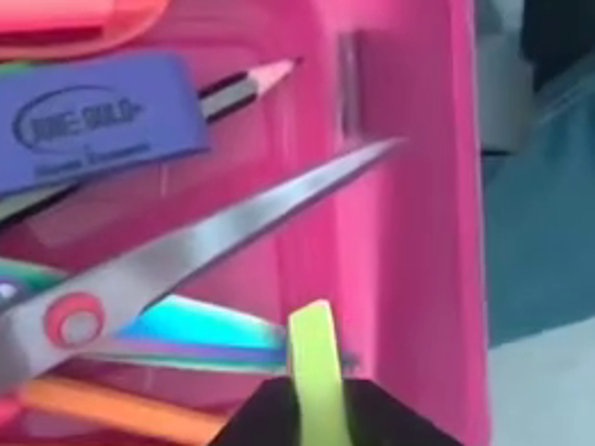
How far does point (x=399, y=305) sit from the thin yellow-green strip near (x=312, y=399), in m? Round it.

It's about 0.08 metres.

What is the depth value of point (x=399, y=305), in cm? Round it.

Roughly 17 centimetres from the viewpoint.

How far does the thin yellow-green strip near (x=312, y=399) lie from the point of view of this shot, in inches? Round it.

Close to 4 inches.

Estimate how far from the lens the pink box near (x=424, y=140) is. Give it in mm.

162 millimetres.

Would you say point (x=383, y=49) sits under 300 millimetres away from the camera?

yes

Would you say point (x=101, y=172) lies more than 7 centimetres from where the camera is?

yes

